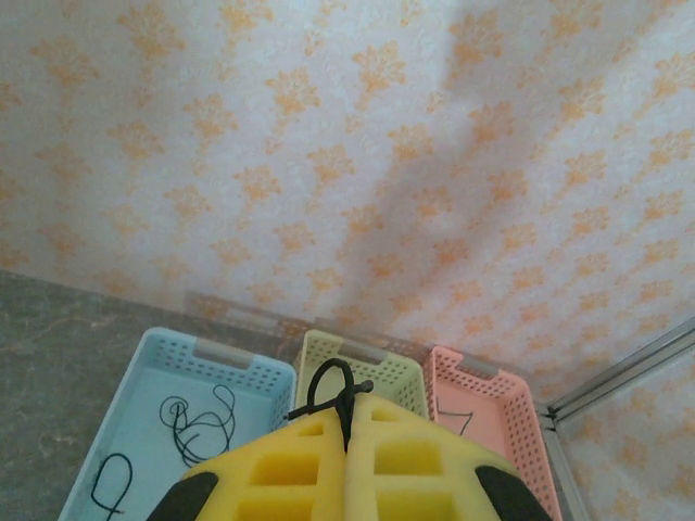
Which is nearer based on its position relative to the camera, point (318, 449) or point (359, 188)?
point (318, 449)

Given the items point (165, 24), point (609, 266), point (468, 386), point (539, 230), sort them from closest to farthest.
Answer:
point (165, 24) < point (539, 230) < point (609, 266) < point (468, 386)

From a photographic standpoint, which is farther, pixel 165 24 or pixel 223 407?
pixel 223 407

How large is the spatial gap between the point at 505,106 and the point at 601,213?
0.225 m

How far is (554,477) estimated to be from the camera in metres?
0.796

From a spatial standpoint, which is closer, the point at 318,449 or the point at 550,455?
the point at 318,449

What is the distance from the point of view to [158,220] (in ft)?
1.818

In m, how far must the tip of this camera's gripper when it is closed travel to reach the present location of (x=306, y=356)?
0.610

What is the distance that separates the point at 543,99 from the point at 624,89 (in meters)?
0.085

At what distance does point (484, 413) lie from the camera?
0.810 m

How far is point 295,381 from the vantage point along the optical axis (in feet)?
1.935

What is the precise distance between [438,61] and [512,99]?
95 mm

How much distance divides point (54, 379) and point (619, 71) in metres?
0.745

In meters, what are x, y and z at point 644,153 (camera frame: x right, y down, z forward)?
(0.362, -0.129, 0.506)

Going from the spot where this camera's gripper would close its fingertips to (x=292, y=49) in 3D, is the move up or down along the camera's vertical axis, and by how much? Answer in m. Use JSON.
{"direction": "up", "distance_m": 0.241}

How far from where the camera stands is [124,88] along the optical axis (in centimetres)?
43.5

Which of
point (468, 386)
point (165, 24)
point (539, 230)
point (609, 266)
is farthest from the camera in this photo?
point (468, 386)

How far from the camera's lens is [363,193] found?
0.535 meters

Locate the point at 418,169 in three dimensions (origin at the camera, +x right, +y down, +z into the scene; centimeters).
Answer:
(9.2, -11.0, 51.3)

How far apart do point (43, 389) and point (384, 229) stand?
47.6 centimetres

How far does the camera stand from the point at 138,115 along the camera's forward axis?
0.456 metres

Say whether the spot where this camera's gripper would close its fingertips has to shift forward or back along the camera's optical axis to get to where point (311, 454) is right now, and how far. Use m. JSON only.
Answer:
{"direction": "back", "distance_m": 0.023}

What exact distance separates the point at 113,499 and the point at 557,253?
2.141ft

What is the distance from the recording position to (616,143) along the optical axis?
49.6cm

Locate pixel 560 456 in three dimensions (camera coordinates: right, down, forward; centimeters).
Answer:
(44.2, 39.5, 85.6)

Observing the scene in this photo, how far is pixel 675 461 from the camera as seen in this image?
0.718m

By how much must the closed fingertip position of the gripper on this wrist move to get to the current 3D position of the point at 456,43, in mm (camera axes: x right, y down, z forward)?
(111, -247, 321)
